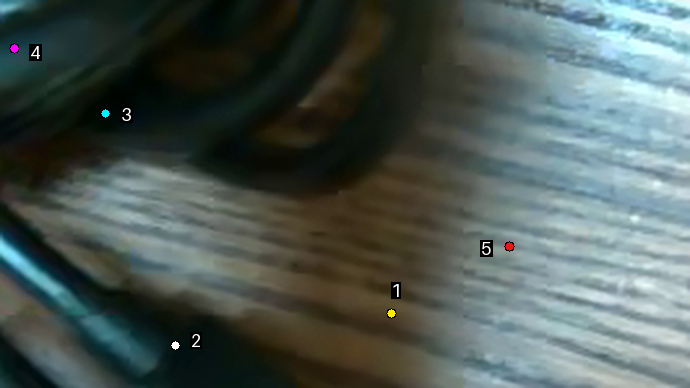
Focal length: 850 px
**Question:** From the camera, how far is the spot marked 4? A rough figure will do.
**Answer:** 7 cm

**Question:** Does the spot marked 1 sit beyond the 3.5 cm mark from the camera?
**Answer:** Yes

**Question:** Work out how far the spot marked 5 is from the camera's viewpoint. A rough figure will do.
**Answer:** 9 cm

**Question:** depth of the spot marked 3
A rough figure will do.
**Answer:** 8 cm

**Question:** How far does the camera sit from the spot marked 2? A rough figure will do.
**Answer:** 7 cm

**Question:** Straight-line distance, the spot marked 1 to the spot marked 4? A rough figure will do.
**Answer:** 4 cm

